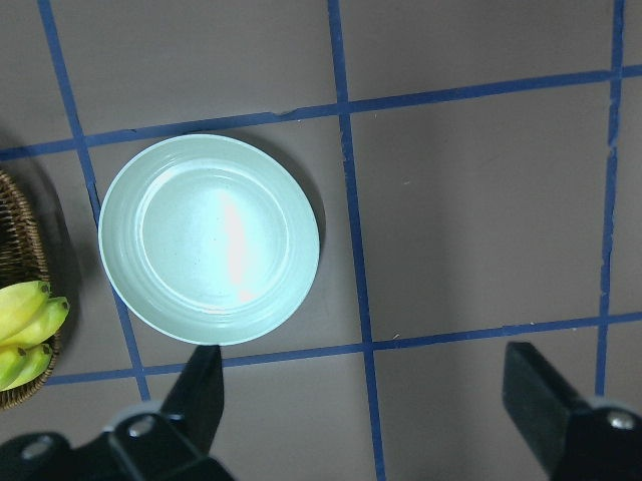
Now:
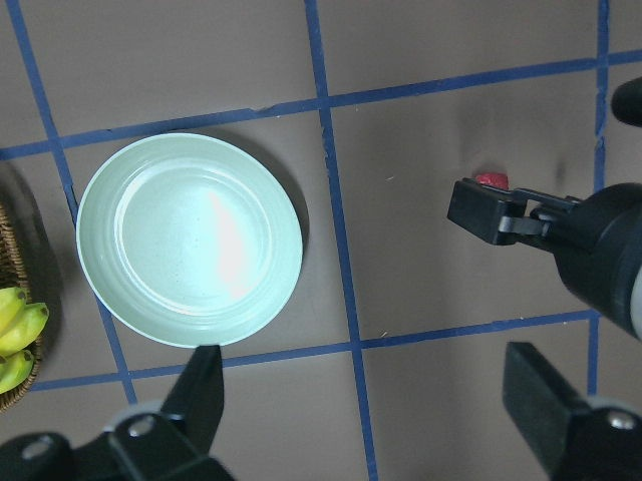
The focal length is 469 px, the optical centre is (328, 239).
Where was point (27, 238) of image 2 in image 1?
[49, 234]
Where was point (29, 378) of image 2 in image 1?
[46, 371]
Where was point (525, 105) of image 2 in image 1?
[539, 115]
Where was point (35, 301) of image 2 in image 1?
[56, 295]
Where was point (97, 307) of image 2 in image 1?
[115, 302]
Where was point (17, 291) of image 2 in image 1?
[41, 284]
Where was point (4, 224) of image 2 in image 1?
[28, 219]
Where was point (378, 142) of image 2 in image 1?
[395, 148]
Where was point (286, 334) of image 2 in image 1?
[299, 334]
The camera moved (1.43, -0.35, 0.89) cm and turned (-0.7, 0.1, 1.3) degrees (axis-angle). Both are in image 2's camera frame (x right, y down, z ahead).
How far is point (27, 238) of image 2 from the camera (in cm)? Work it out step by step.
Same point in image 1: (49, 234)
Lens distortion: small
Without the rotation = (49, 234) rotated by (0.7, -0.1, -1.3) degrees = (48, 235)
Shift in x = 48 - 27 = 21 px
Pixels from centre = 48 - 328 = -280 px
Depth = (focal length * move right - pixels from centre * move ahead) / shift = (469 * 1.43 - (-280) * 0.89) / 21 = (670.67 - (-249.2)) / 21 = 919.87 / 21 = 43.8 cm
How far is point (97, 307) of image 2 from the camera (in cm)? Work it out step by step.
Same point in image 1: (115, 302)
Lens distortion: small
Without the rotation = (115, 302) rotated by (0.7, -0.1, -1.3) degrees = (116, 301)
Shift in x = 116 - 97 = 19 px
Pixels from centre = 116 - 328 = -212 px
Depth = (focal length * move right - pixels from centre * move ahead) / shift = (469 * 1.43 - (-212) * 0.89) / 19 = (670.67 - (-188.68)) / 19 = 859.35 / 19 = 45.2 cm
